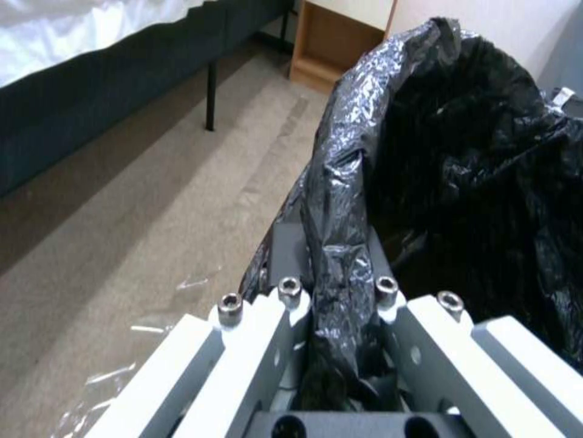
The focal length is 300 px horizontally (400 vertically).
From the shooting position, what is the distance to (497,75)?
16.2cm

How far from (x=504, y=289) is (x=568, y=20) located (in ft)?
6.085

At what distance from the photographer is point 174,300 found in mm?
539

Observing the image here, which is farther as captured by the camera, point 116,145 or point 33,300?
point 116,145

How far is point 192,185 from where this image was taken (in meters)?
0.772

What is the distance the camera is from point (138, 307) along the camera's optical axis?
0.511 m

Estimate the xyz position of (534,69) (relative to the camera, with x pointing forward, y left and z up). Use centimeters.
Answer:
(153.2, -126.5, 57.6)

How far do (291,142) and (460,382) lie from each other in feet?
3.346

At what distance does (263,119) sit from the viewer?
3.681ft

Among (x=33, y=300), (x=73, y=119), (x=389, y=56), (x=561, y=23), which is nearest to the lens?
(x=389, y=56)

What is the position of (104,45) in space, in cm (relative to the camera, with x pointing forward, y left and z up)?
(38.3, 24.4, 16.8)

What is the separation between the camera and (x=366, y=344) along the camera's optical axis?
0.088 m

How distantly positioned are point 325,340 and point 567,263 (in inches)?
8.07

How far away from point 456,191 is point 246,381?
0.616ft

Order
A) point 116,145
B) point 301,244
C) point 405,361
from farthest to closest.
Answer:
point 116,145 > point 301,244 > point 405,361

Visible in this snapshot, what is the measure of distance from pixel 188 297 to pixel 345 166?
0.504 m

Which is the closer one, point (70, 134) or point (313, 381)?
point (313, 381)

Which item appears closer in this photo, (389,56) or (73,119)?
(389,56)

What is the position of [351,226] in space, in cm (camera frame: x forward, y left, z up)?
(10.1, -2.1, -0.2)

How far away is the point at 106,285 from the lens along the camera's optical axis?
52.1cm

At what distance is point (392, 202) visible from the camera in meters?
0.205

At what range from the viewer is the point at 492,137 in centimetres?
18.7

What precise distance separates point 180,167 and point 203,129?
196mm
